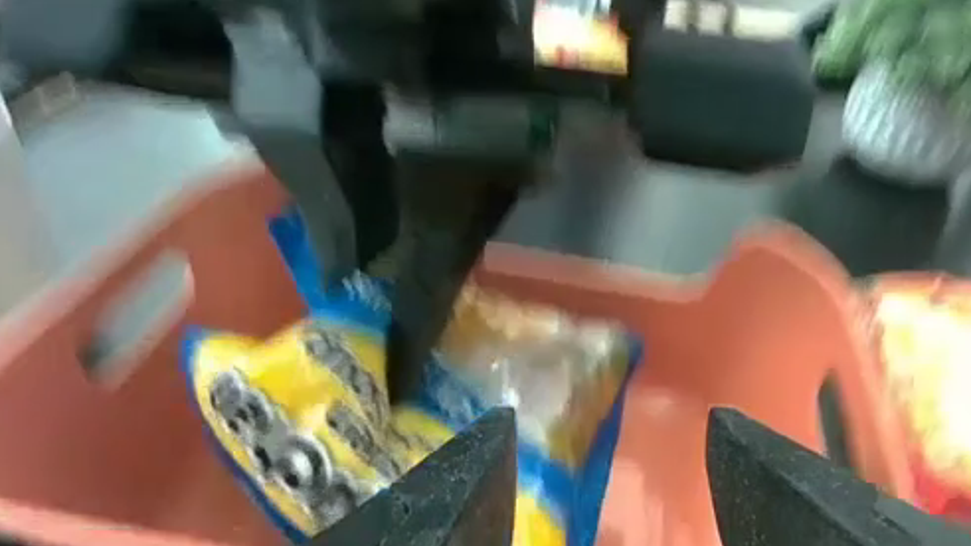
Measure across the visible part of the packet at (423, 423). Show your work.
True size: about 12.7 cm
Endpoints: (186, 341), (605, 487)
Apparent size = sqrt((605 - 186)^2 + (487 - 341)^2) = 444 px
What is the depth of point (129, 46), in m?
0.15
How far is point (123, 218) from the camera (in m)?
0.31
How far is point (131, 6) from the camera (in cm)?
14.5
